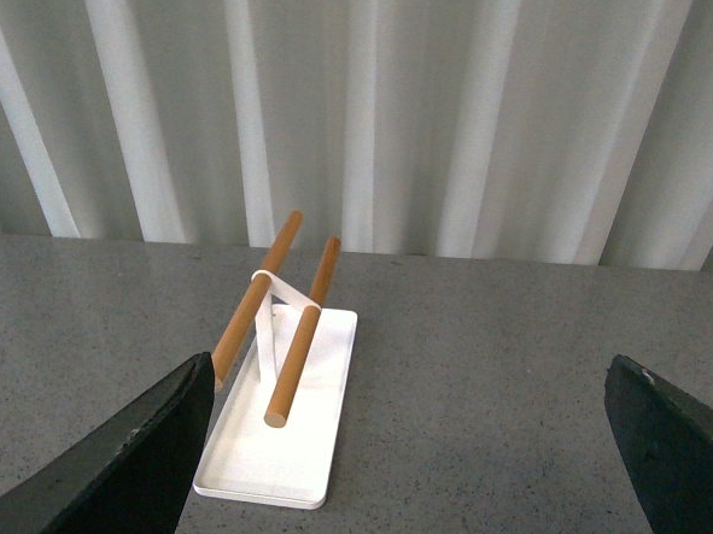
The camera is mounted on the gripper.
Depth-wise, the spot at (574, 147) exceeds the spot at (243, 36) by 8.4 cm.
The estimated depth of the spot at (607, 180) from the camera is 63.2 cm.
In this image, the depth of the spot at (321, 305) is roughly 41.6 cm.
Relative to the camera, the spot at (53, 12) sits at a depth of 58.4 cm.
